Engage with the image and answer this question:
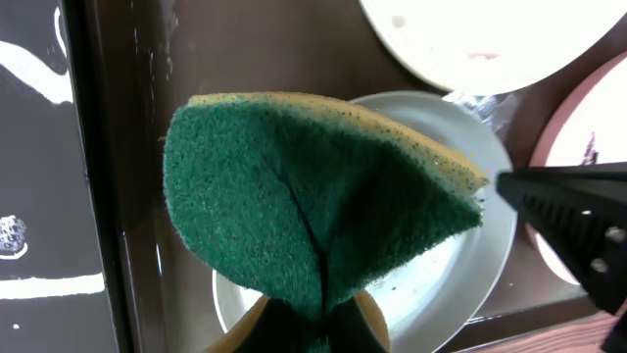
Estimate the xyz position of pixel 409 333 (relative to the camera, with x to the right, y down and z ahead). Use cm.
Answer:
(6.7, 11.0, 22.2)

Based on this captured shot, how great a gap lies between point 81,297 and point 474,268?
236 millimetres

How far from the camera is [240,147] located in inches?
2.64

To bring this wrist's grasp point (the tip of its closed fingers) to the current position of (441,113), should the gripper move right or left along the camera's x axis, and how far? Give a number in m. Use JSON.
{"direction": "right", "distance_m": 0.072}

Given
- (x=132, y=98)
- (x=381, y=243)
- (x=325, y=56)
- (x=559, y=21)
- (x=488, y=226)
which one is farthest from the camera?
(x=488, y=226)

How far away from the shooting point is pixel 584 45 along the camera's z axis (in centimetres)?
17.6

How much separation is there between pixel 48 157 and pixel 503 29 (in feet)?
0.763

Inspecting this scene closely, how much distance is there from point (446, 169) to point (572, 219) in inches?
5.83

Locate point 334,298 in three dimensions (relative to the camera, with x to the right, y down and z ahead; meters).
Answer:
(0.005, 0.028, 0.073)

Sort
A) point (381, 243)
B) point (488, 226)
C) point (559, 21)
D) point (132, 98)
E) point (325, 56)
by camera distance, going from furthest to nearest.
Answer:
point (488, 226)
point (559, 21)
point (325, 56)
point (132, 98)
point (381, 243)

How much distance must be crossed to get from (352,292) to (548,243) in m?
0.151

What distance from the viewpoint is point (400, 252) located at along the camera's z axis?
0.065m

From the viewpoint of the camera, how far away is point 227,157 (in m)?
0.068

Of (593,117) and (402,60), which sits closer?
(402,60)

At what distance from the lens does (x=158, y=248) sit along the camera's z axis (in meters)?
0.159

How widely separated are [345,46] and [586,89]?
6.78 inches

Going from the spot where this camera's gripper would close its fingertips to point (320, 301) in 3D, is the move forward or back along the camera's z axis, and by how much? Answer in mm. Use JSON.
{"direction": "back", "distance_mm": 23}

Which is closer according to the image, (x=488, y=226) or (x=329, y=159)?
(x=329, y=159)

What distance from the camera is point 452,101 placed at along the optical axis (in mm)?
182

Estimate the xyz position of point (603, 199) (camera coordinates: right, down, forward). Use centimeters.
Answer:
(12.3, 0.9, 13.3)

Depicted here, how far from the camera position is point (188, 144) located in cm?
6.8

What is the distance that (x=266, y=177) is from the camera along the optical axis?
6.9 cm

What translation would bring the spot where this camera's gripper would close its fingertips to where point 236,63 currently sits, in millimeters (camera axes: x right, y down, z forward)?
(-34, -86, 50)

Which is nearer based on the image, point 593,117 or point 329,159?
point 329,159

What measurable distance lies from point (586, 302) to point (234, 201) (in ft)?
1.243

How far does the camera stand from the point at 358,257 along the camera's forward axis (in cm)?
6.9

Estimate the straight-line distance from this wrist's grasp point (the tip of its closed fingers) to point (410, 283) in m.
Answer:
0.139
